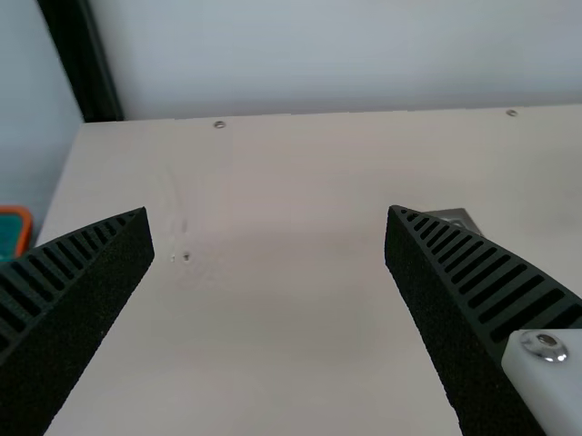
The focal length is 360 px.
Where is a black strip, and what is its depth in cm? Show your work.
Location: (69, 20)
Endpoints: (64, 66), (103, 51)
Size in the image = √((103 − 64)² + (66 − 51)²) = 42 px
Actual size ≈ 4.5 cm
Depth = focal length × actual size ÷ size in the image = 360 × 4.5 ÷ 42 = 38.6 cm
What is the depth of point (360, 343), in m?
0.28
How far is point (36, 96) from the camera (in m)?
0.44
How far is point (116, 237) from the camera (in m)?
0.11
